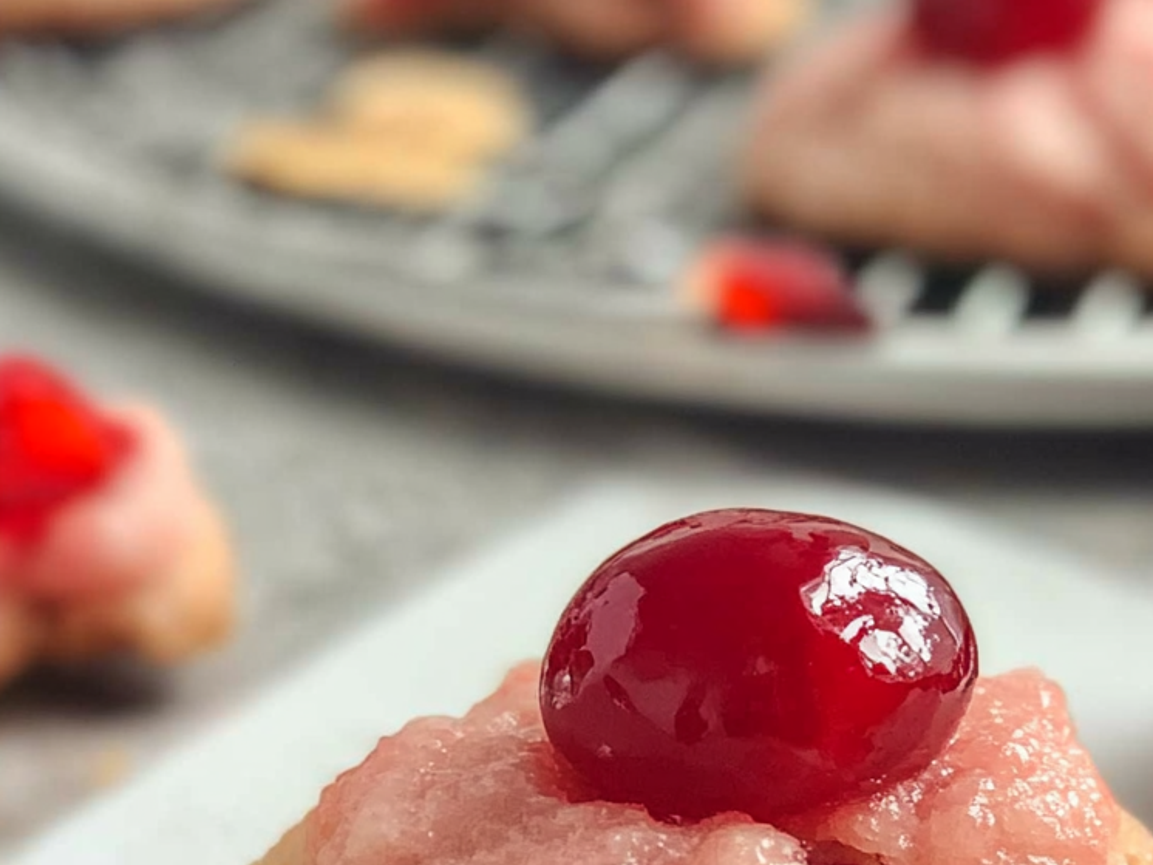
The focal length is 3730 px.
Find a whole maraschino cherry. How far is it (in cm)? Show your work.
Position in the image: (756, 664)
Edge pixels: (540, 695), (974, 643)
Size in pixels = √((974 - 540)² + (695 - 643)²) = 437 px
True size ≈ 2.1 cm
Distance from the camera = focal length × true size / size in pixels = 3730 × 2.1 / 437 = 17.9 cm
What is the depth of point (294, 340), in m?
0.30
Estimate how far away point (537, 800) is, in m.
0.18
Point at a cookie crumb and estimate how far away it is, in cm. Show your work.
Position in the image: (390, 136)
Edge pixels: (226, 170), (526, 105)
Size in pixels = √((526 - 226)² + (170 - 105)²) = 307 px
True size ≈ 2.6 cm
Distance from the camera = focal length × true size / size in pixels = 3730 × 2.6 / 307 = 31.6 cm
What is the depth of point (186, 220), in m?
0.29
